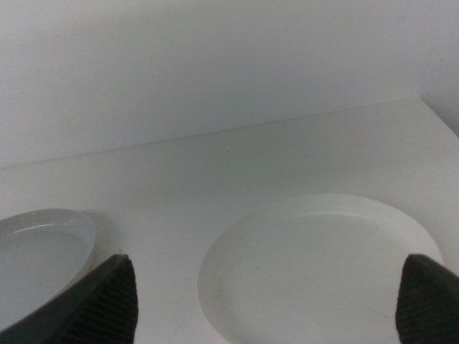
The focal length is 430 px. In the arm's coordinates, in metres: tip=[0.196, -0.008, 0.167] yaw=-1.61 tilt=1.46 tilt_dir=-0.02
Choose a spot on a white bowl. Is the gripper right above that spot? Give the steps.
White bowl: pixel (321, 260)
Spot straight below the gripper: below the picture
Offset right in the picture ≈ 0.030 m
Offset up in the picture ≈ 0.198 m
Picture right, in the arm's axes = (cos(yaw), sin(yaw)) = (cos(-1.61), sin(-1.61)) = (-0.039, -0.999)
Picture up, in the arm's axes = (-sin(yaw), cos(yaw)) = (0.999, -0.039)
Move = offset right × picture right + offset up × picture up = 0.030 × (-0.039, -0.999) + 0.198 × (0.999, -0.039) = (0.197, -0.038) m
Target = tip + move = (0.196, -0.008) + (0.197, -0.038) = (0.393, -0.046) m
Distance to move = √(0.197² + (-0.038)²) = 0.201 m
Lined up (within 0.02 m)? 0.201 ≥ 0.02, so no
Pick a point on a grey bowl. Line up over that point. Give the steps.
Grey bowl: pixel (6, 268)
Spot straight below the gripper: below the picture
Offset right in the picture ≈ -0.276 m
Offset up in the picture ≈ 0.251 m
Picture right, in the arm's axes = (cos(yaw), sin(yaw)) = (cos(-1.61), sin(-1.61)) = (-0.039, -0.999)
Picture up, in the arm's axes = (-sin(yaw), cos(yaw)) = (0.999, -0.039)
Move = offset right × picture right + offset up × picture up = -0.276 × (-0.039, -0.999) + 0.251 × (0.999, -0.039) = (0.262, 0.266) m
Target = tip + move = (0.196, -0.008) + (0.262, 0.266) = (0.458, 0.258) m
Distance to move = √(0.262² + 0.266²) = 0.373 m
Lined up before moving (within 0.02 m)? 0.373 ≥ 0.02, so no
